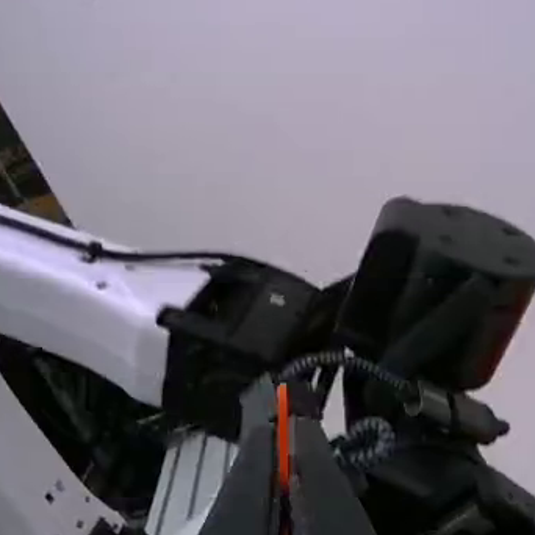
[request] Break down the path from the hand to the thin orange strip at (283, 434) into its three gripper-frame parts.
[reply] The thin orange strip at (283, 434) is 0.0 in left, 0.4 in up and 0.2 in back.
